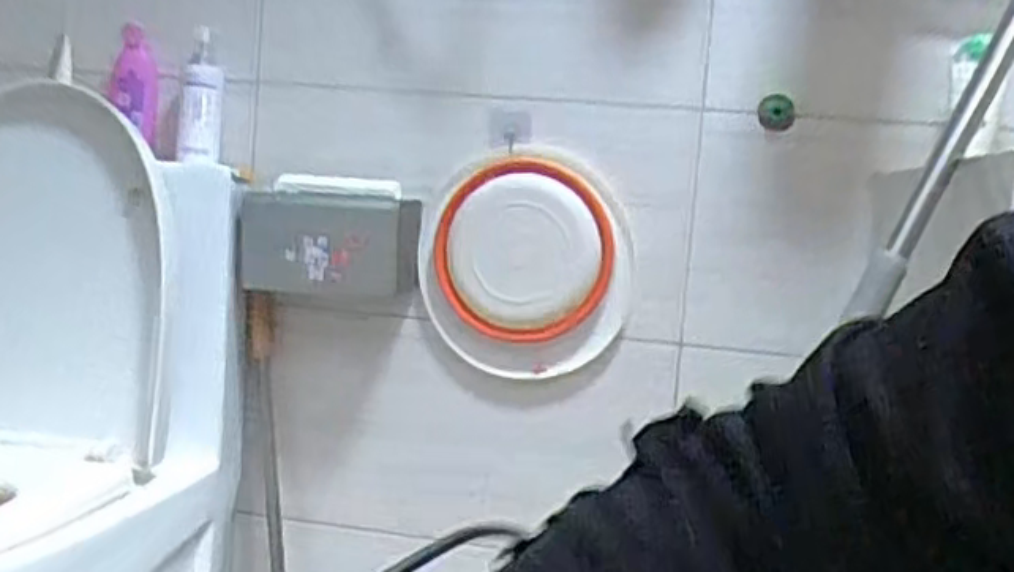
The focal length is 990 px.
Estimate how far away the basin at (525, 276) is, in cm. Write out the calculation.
Endpoints: (525, 145), (525, 380)
True span ≈ 29.7 cm
Span in pixels = 380 − 145 = 235 px
Depth = focal length × true span / span in pixels = 990 × 29.7 / 235 = 125.1 cm
